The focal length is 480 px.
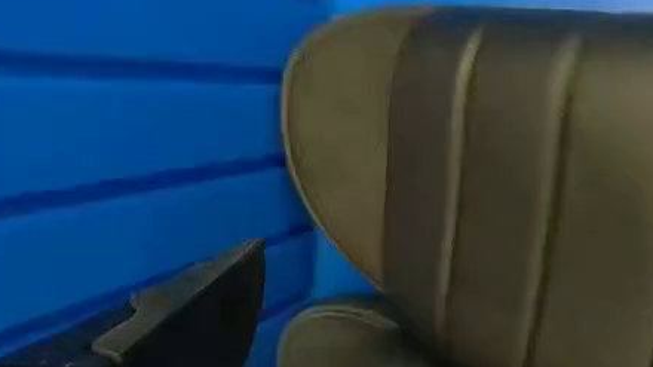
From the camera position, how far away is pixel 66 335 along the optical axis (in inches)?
2.69

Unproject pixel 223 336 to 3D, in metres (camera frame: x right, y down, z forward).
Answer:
(-0.018, 0.027, 0.087)

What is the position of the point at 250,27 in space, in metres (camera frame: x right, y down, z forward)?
(-0.024, -0.049, 0.156)

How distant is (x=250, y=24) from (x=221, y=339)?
0.341ft

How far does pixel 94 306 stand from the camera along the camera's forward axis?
12.9 cm

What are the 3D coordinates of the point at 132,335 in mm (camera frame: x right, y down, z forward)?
(-25, 20, 67)

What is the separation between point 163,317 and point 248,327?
0.029m

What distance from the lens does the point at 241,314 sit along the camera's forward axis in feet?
0.309

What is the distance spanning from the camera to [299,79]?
6.28 inches

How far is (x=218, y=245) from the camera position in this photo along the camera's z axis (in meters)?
0.158

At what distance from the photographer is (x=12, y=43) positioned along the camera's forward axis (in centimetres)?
10.8

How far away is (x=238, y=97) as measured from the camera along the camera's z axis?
15.6cm

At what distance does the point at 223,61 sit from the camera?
15.0 centimetres

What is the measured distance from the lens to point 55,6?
113mm
